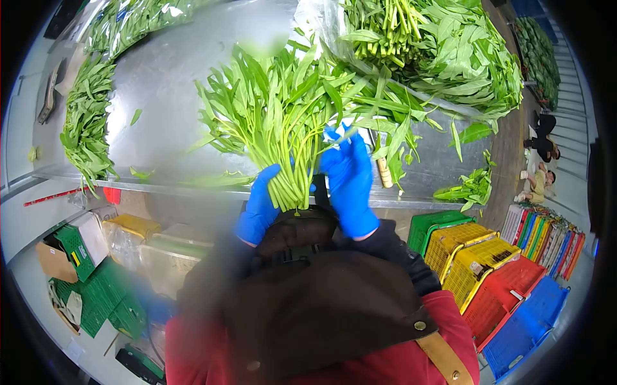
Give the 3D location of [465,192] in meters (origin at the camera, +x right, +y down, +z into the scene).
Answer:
(0.554, 0.015, 0.498)

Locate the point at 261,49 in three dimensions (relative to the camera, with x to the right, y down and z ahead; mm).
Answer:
(-100, -347, 399)

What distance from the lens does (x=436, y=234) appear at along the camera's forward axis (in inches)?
41.70

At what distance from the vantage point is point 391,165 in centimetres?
48.3

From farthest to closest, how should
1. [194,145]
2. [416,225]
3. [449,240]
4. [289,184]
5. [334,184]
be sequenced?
[416,225] > [449,240] > [194,145] > [289,184] > [334,184]

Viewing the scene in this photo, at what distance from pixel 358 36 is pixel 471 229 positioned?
1463 mm

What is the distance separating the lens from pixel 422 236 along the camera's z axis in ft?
4.020

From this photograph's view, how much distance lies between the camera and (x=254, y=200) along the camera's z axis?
336 mm

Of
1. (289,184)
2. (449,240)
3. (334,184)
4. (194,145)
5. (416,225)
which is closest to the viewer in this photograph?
(334,184)

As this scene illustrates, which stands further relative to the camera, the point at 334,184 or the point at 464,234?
the point at 464,234

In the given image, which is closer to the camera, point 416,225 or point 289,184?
point 289,184

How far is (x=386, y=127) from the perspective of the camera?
17.77 inches

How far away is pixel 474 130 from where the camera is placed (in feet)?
1.534

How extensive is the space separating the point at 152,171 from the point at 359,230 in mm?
558

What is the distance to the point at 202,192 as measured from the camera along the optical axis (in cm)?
47.8

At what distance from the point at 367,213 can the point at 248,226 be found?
0.673 feet

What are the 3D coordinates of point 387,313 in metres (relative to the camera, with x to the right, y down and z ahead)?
(0.097, 0.141, 0.175)

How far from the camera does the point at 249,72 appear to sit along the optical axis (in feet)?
1.320

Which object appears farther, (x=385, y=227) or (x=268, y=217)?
(x=268, y=217)

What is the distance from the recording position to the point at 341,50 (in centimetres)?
35.2

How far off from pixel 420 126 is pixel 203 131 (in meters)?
0.581

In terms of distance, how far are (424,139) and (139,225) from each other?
5.841ft

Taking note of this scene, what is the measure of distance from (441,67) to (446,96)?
12.7cm
